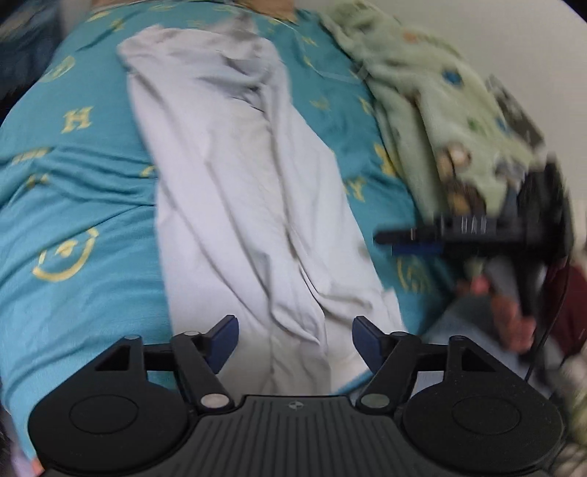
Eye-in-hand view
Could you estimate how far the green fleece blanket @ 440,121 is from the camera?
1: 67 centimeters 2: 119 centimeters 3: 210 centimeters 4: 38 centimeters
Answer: 4
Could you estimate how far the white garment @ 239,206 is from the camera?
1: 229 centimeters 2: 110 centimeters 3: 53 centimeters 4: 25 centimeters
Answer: 4
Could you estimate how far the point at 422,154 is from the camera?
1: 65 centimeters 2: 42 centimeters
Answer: 2
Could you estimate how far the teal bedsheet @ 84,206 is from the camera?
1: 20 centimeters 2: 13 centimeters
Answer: 1
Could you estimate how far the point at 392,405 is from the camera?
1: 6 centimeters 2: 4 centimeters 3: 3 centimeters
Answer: 1
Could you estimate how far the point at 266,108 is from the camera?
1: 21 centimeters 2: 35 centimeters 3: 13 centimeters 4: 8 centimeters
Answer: 2
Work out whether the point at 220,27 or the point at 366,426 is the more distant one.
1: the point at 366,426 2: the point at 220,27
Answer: 2
